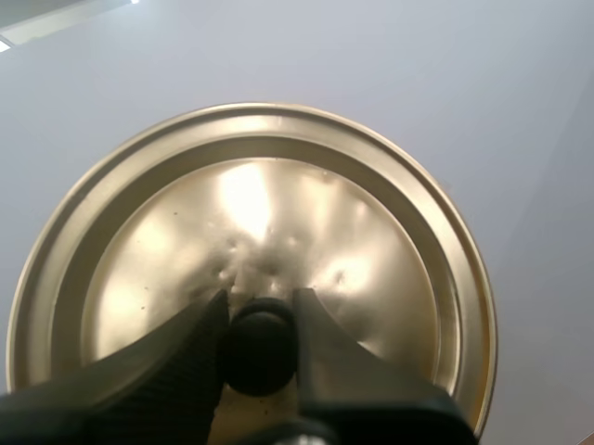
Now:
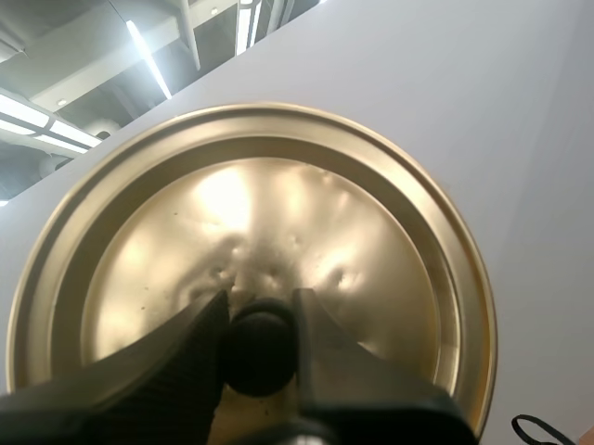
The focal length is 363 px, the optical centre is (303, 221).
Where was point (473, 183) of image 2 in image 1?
[482, 179]
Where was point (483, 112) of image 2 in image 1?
[504, 101]
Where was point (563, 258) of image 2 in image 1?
[560, 277]
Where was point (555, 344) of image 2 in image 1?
[536, 369]
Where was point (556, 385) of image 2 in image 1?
[530, 413]
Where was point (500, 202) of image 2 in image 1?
[506, 206]
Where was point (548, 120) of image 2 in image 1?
[571, 123]
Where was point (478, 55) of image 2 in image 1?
[510, 35]
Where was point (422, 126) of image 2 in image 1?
[437, 104]
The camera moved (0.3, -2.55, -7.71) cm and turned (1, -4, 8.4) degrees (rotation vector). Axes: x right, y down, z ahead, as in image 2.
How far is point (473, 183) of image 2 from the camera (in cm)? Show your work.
In image 1: (482, 179)
Lens distortion: small
Corrected for the turn = (482, 179) rotated by (-1, 4, -8.4) degrees = (506, 155)
Parallax in x = 506 - 473 = 33 px
Pixels from centre = 506 - 303 = 203 px
Depth = (focal length · move right - pixels from centre · move ahead) / parallax = (363 · 0.3 - 203 · (-7.71)) / 33 = (108.9 - (-1565.13)) / 33 = 1674.03 / 33 = 50.7 cm
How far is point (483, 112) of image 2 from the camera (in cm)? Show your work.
In image 1: (504, 101)
Lens distortion: small
Corrected for the turn = (504, 101) rotated by (-1, 4, -8.4) degrees = (517, 72)
Parallax in y = 72 - 112 = -40 px
Pixels from centre = 72 - 221 = -149 px
Depth = (focal length · move down - pixels from centre · move ahead) / parallax = (363 · (-2.55) - (-149) · (-7.71)) / (-40) = (-925.65 - 1148.79) / (-40) = -2074.44 / (-40) = 51.9 cm
